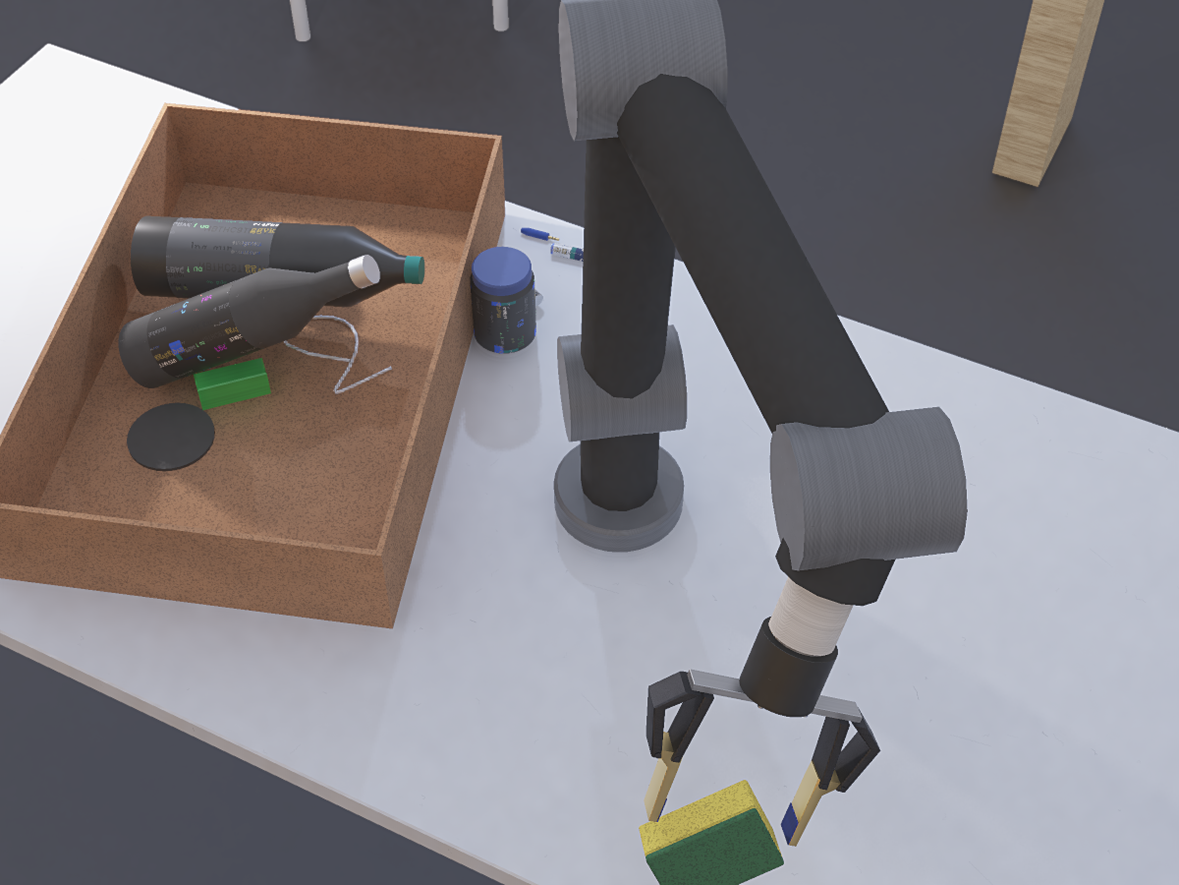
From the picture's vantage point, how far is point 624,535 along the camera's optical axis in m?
1.674

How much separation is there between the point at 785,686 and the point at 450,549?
1.945 ft

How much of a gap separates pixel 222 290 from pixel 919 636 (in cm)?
78.6

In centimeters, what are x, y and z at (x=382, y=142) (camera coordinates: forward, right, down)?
(195.7, -24.0, -34.8)

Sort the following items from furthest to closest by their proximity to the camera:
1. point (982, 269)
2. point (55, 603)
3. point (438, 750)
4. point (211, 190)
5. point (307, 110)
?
point (307, 110), point (982, 269), point (211, 190), point (55, 603), point (438, 750)

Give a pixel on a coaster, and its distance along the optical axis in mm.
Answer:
[170,437], 1788 mm

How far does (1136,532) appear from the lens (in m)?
1.715

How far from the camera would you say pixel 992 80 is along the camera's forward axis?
124.10 inches

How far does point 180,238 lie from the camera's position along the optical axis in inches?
71.46

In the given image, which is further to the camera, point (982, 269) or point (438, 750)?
point (982, 269)

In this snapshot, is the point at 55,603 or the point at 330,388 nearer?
the point at 55,603

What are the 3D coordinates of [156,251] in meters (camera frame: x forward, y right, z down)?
(1.815, -0.465, -0.205)

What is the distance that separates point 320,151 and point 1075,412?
909 millimetres

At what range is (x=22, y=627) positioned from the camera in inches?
64.61

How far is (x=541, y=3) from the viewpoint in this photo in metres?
3.306

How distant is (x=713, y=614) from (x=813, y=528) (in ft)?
1.855

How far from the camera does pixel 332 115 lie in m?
3.086

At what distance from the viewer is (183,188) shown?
2.047m
